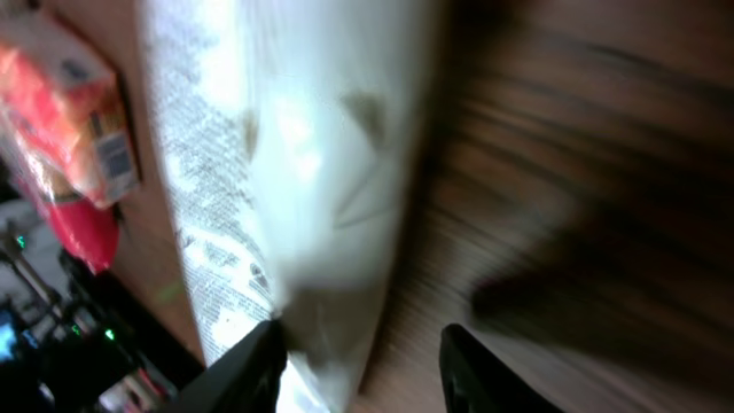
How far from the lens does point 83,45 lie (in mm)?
153

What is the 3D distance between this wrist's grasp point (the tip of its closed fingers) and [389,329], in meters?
0.03

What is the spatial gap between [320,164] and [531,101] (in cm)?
4.5

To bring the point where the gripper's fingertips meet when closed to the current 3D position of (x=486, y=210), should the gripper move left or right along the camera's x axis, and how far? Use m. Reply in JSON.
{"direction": "right", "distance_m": 0.026}

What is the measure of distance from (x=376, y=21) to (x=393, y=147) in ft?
0.08

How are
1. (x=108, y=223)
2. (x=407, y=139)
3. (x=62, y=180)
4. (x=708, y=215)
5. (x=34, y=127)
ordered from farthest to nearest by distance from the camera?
(x=108, y=223)
(x=62, y=180)
(x=34, y=127)
(x=407, y=139)
(x=708, y=215)

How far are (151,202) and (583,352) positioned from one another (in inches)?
8.37

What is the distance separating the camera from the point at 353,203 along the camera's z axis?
87 millimetres

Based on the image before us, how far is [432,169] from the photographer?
8.3cm

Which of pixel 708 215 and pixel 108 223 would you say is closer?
pixel 708 215

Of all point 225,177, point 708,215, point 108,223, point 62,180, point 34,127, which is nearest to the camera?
point 708,215

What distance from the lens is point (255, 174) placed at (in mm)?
99

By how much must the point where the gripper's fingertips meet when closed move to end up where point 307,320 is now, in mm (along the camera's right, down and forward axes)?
(-16, -2, 12)

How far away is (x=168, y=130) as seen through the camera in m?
0.14

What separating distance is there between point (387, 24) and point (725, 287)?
0.07 metres

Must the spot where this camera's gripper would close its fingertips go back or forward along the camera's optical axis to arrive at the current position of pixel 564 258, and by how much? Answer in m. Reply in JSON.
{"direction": "back", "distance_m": 0.021}

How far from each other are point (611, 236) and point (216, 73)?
102 millimetres

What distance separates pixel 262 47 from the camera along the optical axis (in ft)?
0.27

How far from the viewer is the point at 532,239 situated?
0.248 ft

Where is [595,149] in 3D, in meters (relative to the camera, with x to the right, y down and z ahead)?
(0.038, -0.009, 0.061)

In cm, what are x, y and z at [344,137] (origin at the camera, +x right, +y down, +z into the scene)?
(-0.4, -1.4, 7.9)

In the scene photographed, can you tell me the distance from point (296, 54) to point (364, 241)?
0.05 m

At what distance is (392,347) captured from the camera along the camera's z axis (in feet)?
0.42

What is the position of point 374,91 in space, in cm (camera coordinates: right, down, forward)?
(0.2, -2.2, 7.3)

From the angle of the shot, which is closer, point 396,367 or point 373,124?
point 373,124

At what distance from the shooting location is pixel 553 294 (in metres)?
0.08

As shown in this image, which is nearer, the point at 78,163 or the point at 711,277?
the point at 711,277
